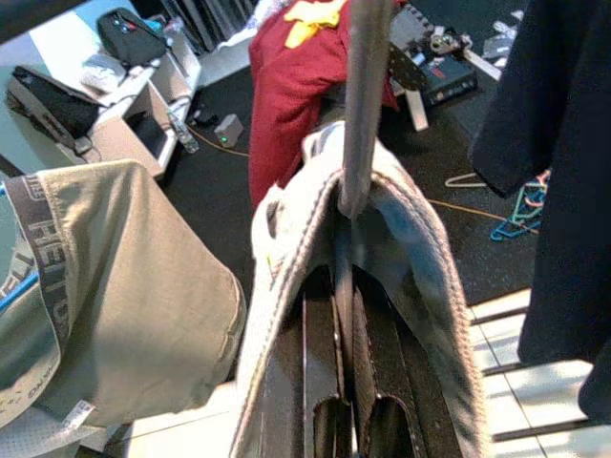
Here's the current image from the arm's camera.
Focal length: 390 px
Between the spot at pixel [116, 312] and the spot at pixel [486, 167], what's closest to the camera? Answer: The spot at pixel [116, 312].
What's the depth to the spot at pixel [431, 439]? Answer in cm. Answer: About 6.4 centimeters.
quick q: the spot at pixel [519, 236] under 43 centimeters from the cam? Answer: No.
